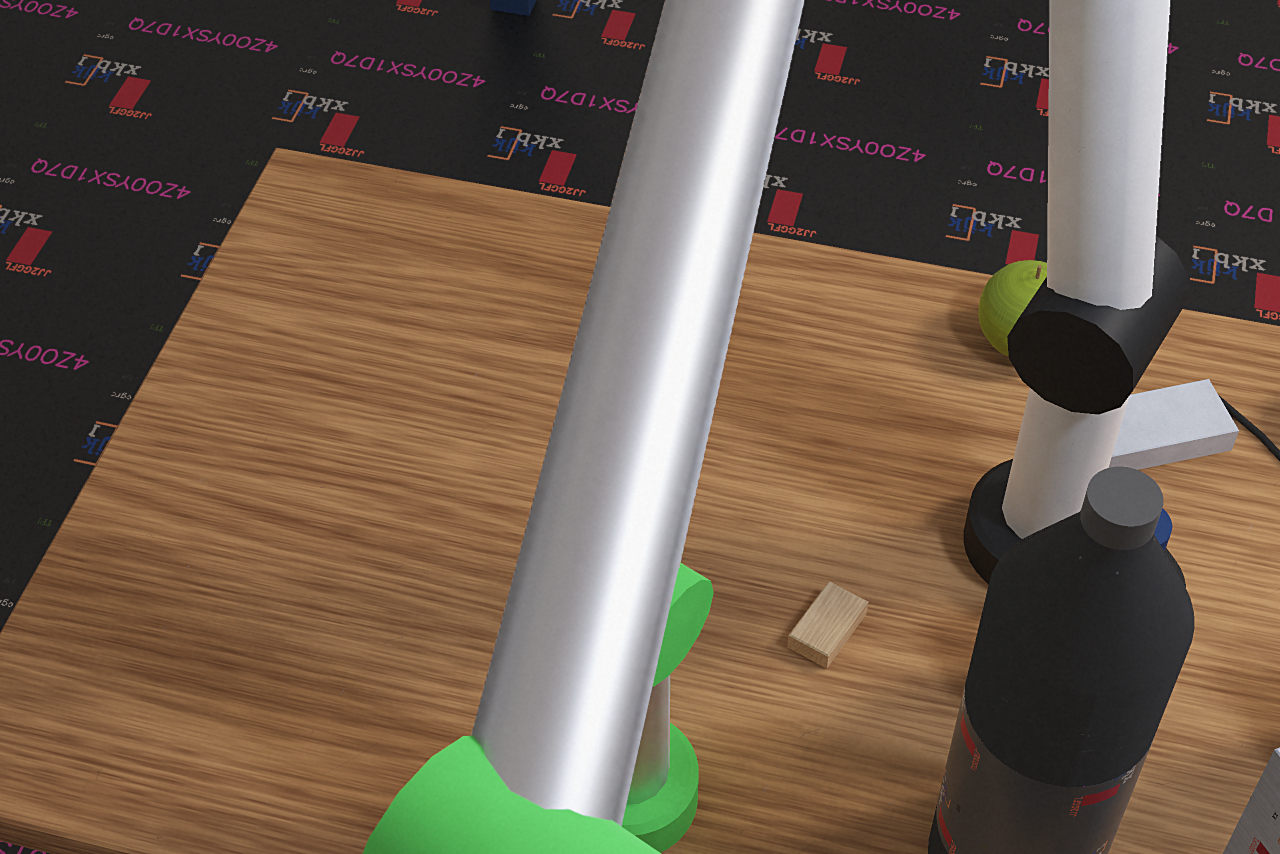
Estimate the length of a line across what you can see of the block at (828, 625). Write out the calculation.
Physical span ≈ 2.8 cm
Edges: (808, 610), (847, 638)
Apparent span = √((847 - 808)² + (638 - 610)²) = 48 px
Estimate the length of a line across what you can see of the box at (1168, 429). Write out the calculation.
Physical span ≈ 4.6 cm
Edges: (1161, 389), (1175, 461)
Apparent span = √((1175 - 1161)² + (461 - 389)²) = 73 px
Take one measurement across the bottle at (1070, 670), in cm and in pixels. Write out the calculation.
Physical span ≈ 8.4 cm
Edges: (974, 647), (1170, 694)
Apparent span = √((1170 - 974)² + (694 - 647)²) = 202 px
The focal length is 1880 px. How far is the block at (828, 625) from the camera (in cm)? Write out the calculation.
Distance from the camera = focal length × physical span / apparent span = 1880 × 2.8 / 48 = 109.7 cm
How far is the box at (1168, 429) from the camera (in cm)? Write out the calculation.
Distance from the camera = focal length × physical span / apparent span = 1880 × 4.6 / 73 = 118.5 cm
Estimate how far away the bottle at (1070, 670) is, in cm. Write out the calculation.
Distance from the camera = focal length × physical span / apparent span = 1880 × 8.4 / 202 = 78.2 cm
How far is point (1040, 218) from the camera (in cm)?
243.8
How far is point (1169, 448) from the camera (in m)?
1.142
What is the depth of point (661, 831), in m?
0.970
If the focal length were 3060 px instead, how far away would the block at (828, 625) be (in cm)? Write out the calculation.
Distance from the camera = focal length × physical span / apparent span = 3060 × 2.8 / 48 = 178.5 cm
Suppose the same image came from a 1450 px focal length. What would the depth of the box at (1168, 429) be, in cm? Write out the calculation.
Distance from the camera = focal length × physical span / apparent span = 1450 × 4.6 / 73 = 91.4 cm
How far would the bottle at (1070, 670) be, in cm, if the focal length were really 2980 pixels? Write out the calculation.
Distance from the camera = focal length × physical span / apparent span = 2980 × 8.4 / 202 = 123.9 cm
